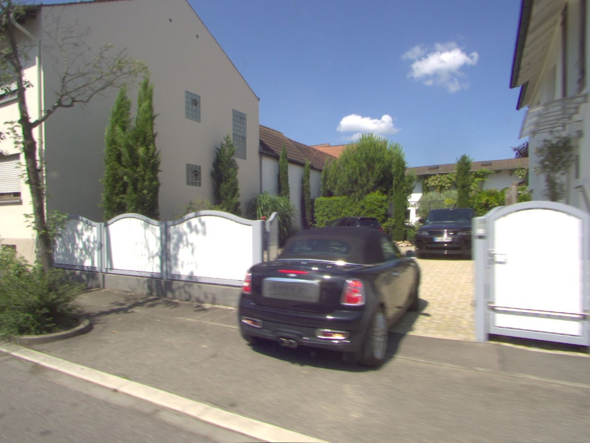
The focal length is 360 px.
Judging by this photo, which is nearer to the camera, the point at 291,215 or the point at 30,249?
the point at 30,249

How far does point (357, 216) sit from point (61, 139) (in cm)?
1205

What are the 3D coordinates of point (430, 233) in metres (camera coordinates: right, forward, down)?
(4.53, 12.35, 0.38)

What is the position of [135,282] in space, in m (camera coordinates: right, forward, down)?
(-3.33, 7.38, 1.22)

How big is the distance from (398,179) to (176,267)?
1467 cm

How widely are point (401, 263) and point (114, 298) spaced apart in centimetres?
543

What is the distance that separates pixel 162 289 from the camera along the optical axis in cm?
697

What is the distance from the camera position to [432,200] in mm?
22598

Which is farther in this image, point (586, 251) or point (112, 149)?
point (112, 149)

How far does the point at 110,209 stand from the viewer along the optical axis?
9503 mm

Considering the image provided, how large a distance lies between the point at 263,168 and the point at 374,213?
6379mm

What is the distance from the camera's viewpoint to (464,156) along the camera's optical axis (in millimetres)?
17643

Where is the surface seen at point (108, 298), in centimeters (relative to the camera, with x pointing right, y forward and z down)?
(-365, 690, 145)

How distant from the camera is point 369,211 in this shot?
19474mm

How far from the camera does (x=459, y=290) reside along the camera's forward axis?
749cm

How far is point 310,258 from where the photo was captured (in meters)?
4.29

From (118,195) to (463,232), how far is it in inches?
413

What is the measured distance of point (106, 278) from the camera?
7.85 meters

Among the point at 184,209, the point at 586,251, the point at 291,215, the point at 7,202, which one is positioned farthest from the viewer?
the point at 291,215

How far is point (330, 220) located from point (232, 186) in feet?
25.0

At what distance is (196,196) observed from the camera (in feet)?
45.0

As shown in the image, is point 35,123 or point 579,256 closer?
point 579,256

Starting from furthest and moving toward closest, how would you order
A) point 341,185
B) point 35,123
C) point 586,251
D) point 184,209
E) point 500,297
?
point 341,185
point 184,209
point 35,123
point 500,297
point 586,251
